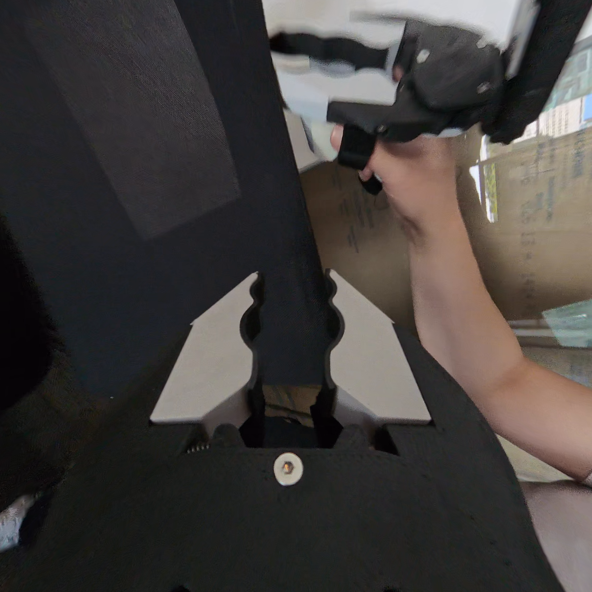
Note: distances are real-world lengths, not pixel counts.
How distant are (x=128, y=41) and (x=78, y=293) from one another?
0.636 ft

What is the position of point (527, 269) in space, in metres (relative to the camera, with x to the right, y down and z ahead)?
(0.425, -0.050, 0.457)

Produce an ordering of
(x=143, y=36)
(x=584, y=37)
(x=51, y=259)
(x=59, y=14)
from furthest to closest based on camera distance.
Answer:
(x=584, y=37) → (x=51, y=259) → (x=143, y=36) → (x=59, y=14)

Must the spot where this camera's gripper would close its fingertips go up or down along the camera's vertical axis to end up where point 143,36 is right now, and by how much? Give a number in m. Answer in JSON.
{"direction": "up", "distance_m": 0.172}

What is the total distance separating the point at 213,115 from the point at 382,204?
0.419m

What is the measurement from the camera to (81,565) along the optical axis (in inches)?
1.54

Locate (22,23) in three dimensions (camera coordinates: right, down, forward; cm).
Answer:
(-16.7, -16.6, 15.1)

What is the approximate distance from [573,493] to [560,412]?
0.249ft

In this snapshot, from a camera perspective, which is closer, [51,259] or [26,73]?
[26,73]

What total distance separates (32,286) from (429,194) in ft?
1.464

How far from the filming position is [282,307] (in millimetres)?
214

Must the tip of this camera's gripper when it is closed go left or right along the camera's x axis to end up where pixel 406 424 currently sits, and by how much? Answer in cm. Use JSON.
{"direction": "right", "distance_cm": 2.8}

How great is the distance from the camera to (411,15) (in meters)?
0.175

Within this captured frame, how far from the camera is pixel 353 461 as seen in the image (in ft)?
0.168

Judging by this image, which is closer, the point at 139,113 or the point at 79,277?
the point at 139,113

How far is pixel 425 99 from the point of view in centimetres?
14.9

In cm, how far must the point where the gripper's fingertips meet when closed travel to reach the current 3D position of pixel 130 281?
13.8

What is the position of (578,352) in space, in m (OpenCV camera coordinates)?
(0.545, 0.109, 0.478)

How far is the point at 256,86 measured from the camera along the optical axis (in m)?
0.170

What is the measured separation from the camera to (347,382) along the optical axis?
0.236 ft

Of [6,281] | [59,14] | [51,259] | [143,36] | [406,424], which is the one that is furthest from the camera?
[6,281]

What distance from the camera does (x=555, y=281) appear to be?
0.445m

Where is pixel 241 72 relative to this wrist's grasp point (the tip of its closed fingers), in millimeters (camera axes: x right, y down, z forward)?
(-37, -139, 17)

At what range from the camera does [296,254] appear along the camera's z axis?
0.195 meters

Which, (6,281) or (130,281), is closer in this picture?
(130,281)

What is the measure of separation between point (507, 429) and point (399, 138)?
322mm

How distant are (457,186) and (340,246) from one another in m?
0.258
